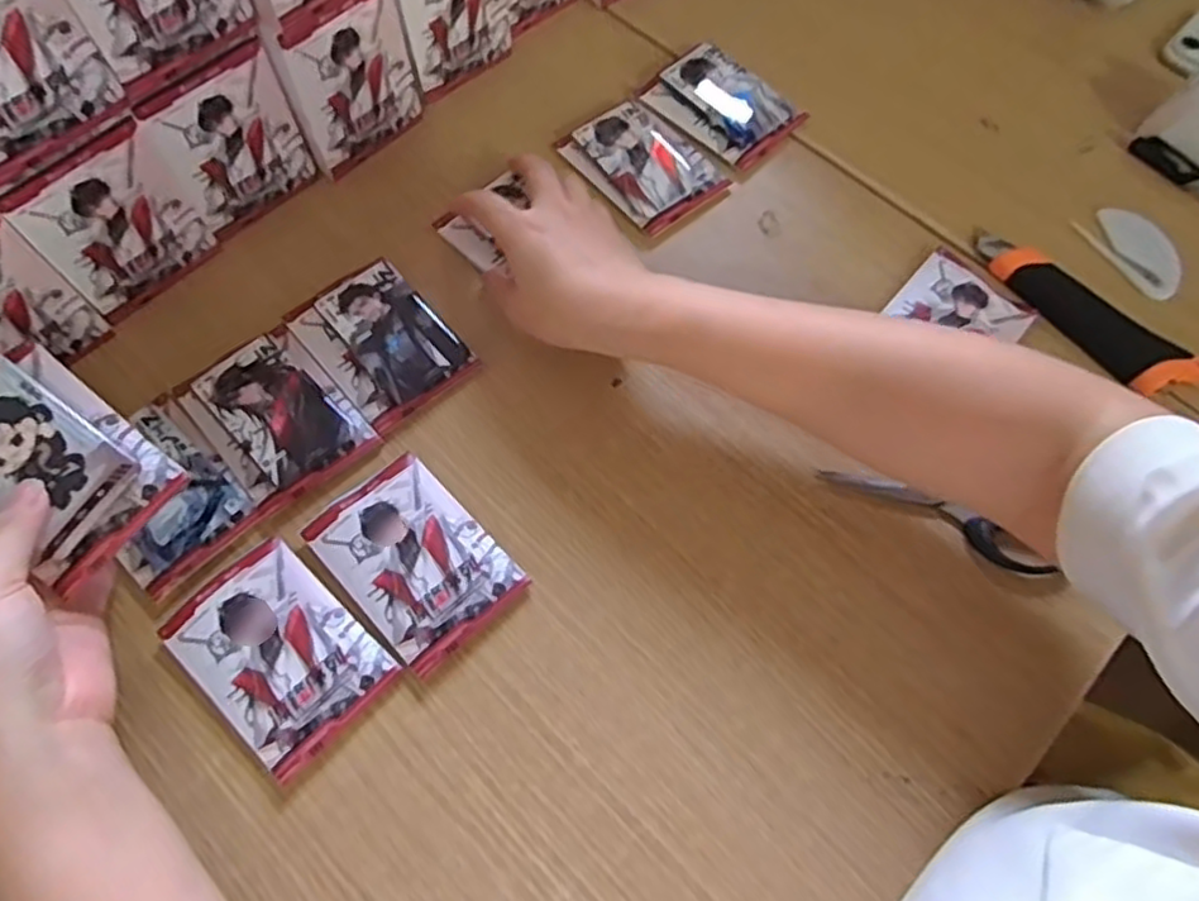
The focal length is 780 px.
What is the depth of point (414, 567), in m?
0.402
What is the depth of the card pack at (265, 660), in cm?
38.9
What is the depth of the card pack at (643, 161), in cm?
51.7
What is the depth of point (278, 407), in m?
0.427
